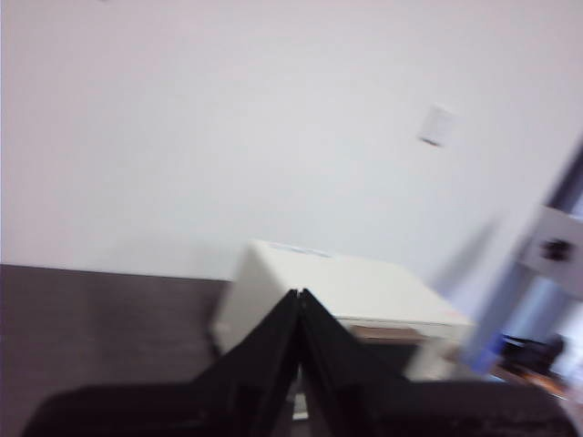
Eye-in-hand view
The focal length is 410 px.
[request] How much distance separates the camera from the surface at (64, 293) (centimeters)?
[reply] 68.8 cm.
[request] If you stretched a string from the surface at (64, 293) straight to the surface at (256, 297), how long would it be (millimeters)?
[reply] 340 mm.
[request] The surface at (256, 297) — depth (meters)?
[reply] 0.594 m.
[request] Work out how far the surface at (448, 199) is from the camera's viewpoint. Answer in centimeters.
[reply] 117.7 cm.
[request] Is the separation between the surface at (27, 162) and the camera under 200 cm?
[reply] Yes.
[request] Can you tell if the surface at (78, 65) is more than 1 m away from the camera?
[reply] No.
